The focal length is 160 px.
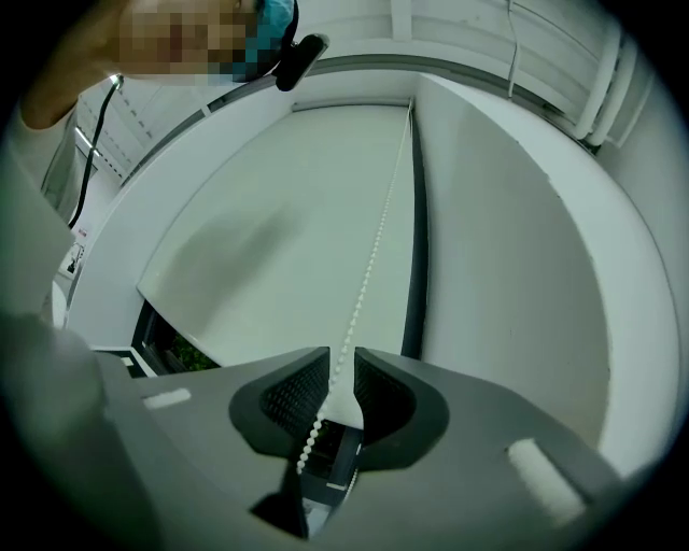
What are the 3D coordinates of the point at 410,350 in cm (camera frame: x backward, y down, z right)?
(-21.9, 11.6, 9.5)

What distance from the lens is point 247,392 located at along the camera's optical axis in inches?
1.87

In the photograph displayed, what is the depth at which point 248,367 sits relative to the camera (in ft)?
0.22

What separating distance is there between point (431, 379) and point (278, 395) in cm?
6.6

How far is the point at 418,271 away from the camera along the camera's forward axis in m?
0.27

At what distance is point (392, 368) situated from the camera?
2.77 inches

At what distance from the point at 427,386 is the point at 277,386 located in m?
0.06

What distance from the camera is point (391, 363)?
7.7 cm

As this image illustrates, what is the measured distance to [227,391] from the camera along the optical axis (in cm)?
4.6

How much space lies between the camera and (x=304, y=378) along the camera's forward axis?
0.08 meters

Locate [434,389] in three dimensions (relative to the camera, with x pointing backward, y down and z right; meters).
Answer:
(-0.051, 0.045, 0.034)

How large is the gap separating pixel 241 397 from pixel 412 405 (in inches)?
2.41

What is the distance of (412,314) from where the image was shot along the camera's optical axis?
0.24 metres

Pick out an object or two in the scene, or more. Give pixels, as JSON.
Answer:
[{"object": "chain", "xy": [371, 259]}]
